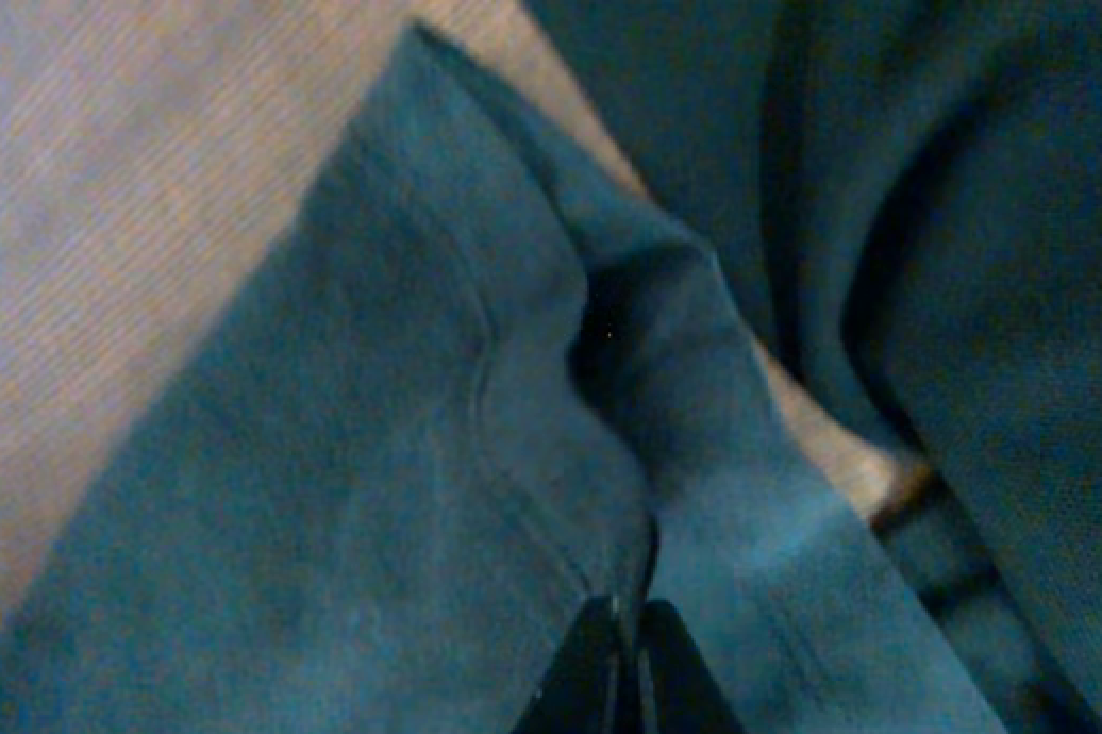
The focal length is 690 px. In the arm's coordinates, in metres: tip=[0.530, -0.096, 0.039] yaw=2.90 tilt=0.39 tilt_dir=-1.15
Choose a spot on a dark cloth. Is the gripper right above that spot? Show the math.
Dark cloth: at (988, 181)
Spot straight below the gripper: (674, 543)
Gap right in the picture: about 0.049 m
Gap up in the picture: about 0.065 m
Picture right, in the arm's axes = (cos(yaw), sin(yaw)) = (cos(2.90), sin(2.90)) = (-0.971, 0.239)
Picture up, in the arm's axes = (-sin(yaw), cos(yaw)) = (-0.239, -0.971)
Move = gap right * picture right + gap up * picture up = 0.049 * (-0.971, 0.239) + 0.065 * (-0.239, -0.971) = (-0.063, -0.051) m
New position = tip + move = (0.530, -0.096) + (-0.063, -0.051) = (0.467, -0.147) m
Length of the move = sqrt((-0.063)^2 + (-0.051)^2) = 0.081 m
Lined up (within 0.02 m)? 0.081 >= 0.02, so no
